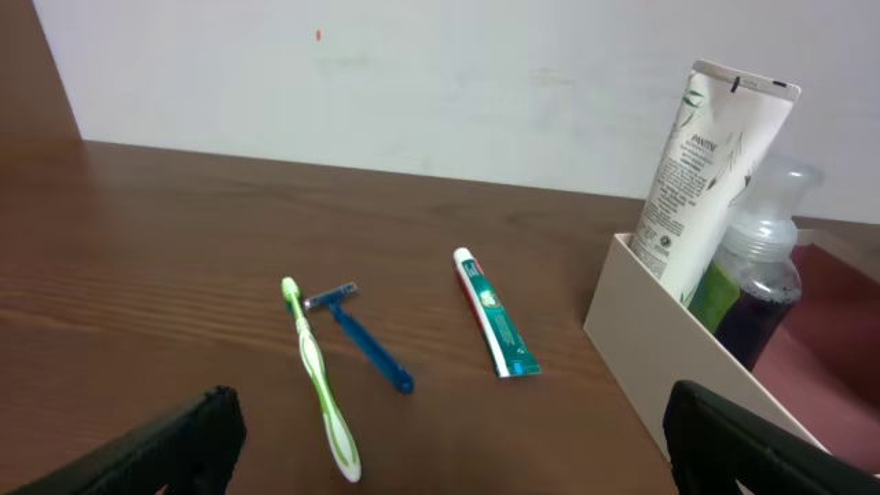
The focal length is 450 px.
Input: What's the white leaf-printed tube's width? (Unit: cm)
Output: 5.6 centimeters
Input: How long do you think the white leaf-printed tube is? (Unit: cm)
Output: 12.5 centimeters
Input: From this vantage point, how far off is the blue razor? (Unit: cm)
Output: 37.1 centimeters
